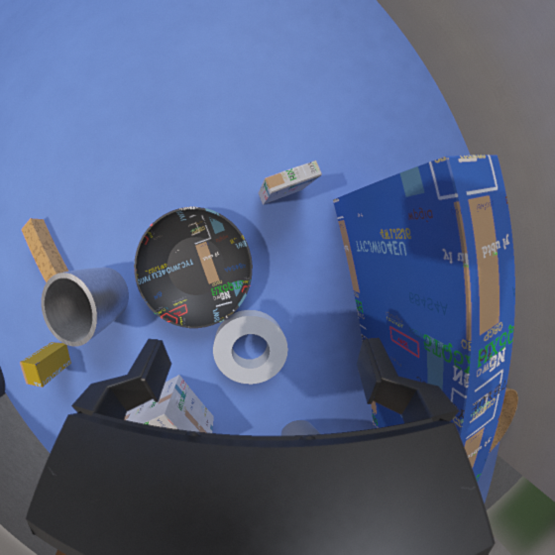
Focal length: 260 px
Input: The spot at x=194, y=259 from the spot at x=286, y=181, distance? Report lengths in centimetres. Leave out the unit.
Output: 10.0
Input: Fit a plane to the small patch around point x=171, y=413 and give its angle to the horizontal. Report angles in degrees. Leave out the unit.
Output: 89
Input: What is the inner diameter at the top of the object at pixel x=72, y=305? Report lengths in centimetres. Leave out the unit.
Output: 4.6
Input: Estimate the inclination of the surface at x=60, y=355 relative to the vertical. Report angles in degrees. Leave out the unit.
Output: 0
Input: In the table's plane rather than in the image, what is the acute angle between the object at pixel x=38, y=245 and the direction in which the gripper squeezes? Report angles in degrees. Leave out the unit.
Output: 58
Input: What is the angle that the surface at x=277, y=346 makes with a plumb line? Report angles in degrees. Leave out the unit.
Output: 90
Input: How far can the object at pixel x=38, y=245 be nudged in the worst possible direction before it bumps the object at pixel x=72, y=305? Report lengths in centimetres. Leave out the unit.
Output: 1.1
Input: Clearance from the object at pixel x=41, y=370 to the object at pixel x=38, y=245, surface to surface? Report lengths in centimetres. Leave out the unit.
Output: 5.4
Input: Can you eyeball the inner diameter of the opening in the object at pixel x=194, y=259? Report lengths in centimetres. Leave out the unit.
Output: 9.0
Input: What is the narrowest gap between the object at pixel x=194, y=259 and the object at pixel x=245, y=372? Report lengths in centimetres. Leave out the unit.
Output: 0.6
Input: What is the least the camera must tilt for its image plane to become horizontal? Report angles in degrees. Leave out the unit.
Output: 11
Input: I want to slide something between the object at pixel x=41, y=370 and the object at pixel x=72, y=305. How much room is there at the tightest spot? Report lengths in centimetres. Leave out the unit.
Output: 5.2
